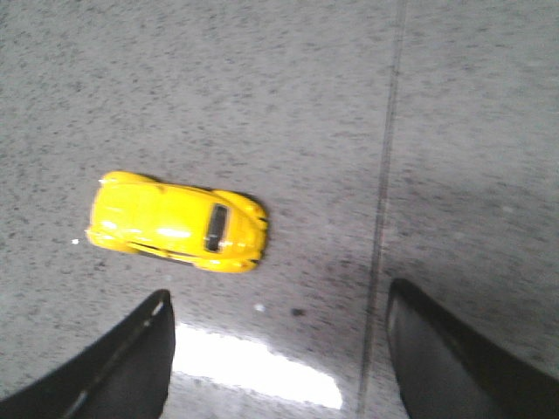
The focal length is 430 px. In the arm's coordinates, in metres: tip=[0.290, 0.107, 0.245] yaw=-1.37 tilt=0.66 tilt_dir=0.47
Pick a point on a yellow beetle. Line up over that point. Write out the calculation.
Yellow beetle: at (212, 230)
Going straight down, the gripper lands at: (335, 318)
Offset right in the picture: about -0.060 m
Offset up in the picture: about 0.047 m
Picture right, in the arm's axes = (cos(yaw), sin(yaw)) = (cos(-1.37), sin(-1.37)) = (0.199, -0.980)
Picture up, in the arm's axes = (-sin(yaw), cos(yaw)) = (0.980, 0.199)
Move = offset right * picture right + offset up * picture up = -0.060 * (0.199, -0.980) + 0.047 * (0.980, 0.199) = (0.034, 0.068) m
Target = tip + move = (0.290, 0.107) + (0.034, 0.068) = (0.324, 0.175) m
Distance to move = sqrt(0.034^2 + 0.068^2) = 0.076 m
Lined up before the move (within 0.02 m)? 0.076 >= 0.02, so no
